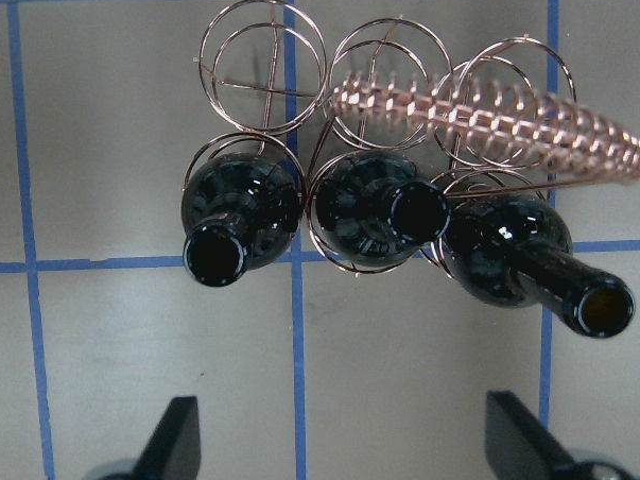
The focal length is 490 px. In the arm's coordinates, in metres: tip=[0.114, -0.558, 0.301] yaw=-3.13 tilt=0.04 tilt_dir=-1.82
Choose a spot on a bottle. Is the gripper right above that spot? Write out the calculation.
Bottle: pixel (240, 238)
Where the gripper would land: (313, 271)
Offset right in the image ~ -0.035 m
Offset up in the image ~ 0.052 m
Image right, in the arm's axes = (cos(yaw), sin(yaw)) = (cos(-3.13), sin(-3.13)) = (-1.000, -0.012)
Image up, in the arm's axes = (-sin(yaw), cos(yaw)) = (0.012, -1.000)
Move = offset right * image right + offset up * image up = -0.035 * (-1.000, -0.012) + 0.052 * (0.012, -1.000) = (0.036, -0.052) m
Target = tip + move = (0.114, -0.558) + (0.036, -0.052) = (0.150, -0.610) m
Distance to move = sqrt(0.036**2 + (-0.052)**2) = 0.063 m
Lined up (within 0.02 m)? 0.063 >= 0.02, so no
